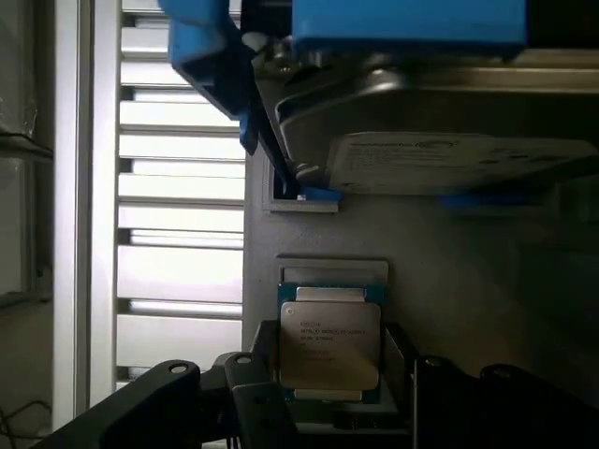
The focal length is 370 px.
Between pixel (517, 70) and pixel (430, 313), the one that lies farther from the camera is pixel (430, 313).
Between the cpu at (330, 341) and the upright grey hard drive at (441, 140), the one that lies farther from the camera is the cpu.
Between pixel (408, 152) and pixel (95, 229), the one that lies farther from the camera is pixel (95, 229).
